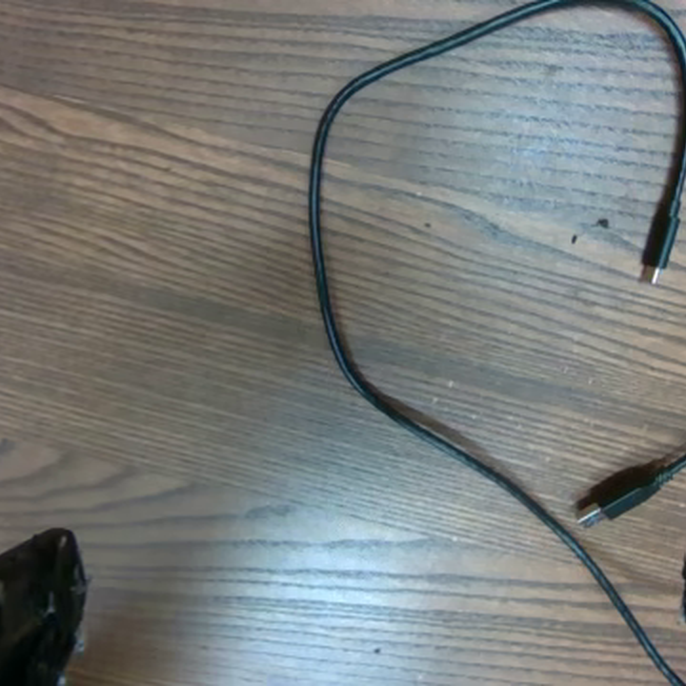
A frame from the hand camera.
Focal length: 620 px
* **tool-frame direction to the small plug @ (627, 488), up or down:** Down.
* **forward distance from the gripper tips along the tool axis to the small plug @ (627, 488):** 16.5 centimeters.
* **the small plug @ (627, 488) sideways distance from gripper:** Right: 11.4 centimeters.
